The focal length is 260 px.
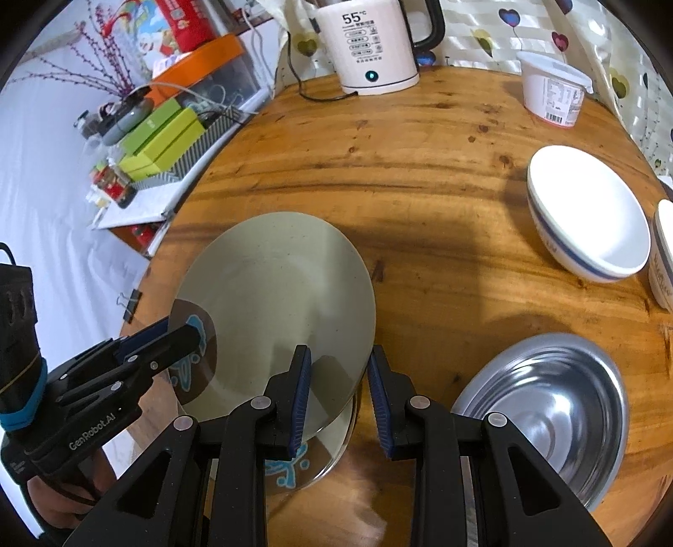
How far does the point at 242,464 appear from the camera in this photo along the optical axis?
50 millimetres

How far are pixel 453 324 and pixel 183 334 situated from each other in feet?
0.576

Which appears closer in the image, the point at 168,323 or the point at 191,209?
the point at 168,323

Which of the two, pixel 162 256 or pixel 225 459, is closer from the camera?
pixel 225 459

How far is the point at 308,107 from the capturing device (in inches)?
14.85

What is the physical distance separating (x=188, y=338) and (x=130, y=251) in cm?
111.3

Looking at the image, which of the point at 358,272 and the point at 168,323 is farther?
the point at 168,323

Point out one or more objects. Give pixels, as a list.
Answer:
- steel bowl (546,403)
- blue band (560,244)

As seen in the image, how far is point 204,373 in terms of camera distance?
14.7cm

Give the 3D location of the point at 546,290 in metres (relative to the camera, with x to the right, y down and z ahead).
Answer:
(0.154, 0.003, 0.144)

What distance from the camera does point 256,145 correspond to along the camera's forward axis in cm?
36.0

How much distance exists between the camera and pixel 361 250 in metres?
0.208

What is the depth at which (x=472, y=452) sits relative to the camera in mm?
62

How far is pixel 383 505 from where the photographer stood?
4.66 inches

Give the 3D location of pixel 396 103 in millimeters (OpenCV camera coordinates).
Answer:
(89, -270, 306)

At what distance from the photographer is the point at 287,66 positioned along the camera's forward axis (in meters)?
0.426

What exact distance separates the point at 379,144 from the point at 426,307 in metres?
0.204

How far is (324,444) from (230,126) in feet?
2.025
